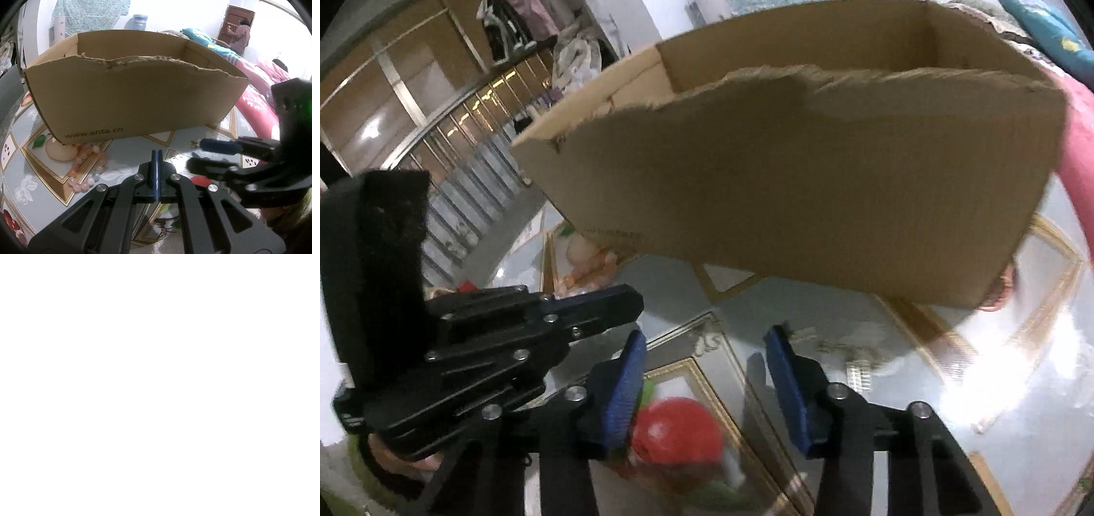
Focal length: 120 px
(1) Can you tell how far the red floral quilt near (257, 105) is from the camera? Use cm.
Solution: 28.6 centimeters.
(2) I need the actual distance from the point at (57, 134) to the red floral quilt near (257, 105), not the on-screen one. Use cm.
Solution: 48.8 centimeters.
(3) How far away from the viewer does the open cardboard box near (136, 105) sit? Use cm.
Solution: 11.8 centimeters.
(4) Please determine how far apart the point at (100, 57) and the open cardboard box near (136, 105) are. Use cm.
Solution: 21.8 centimeters.
(5) What's the depth of the point at (57, 134) in this frame? Use cm.
Solution: 10.7 centimeters.
(6) is the point at (185, 26) further away than 90 centimeters from cam
(Y/N)
Solution: Y.
(7) Distance between the point at (106, 76) and the point at (228, 59) please
Use cm.
Solution: 77.4 centimeters.
(8) Depth reading at the point at (106, 76)? Use cm.
Solution: 8.1 centimeters.
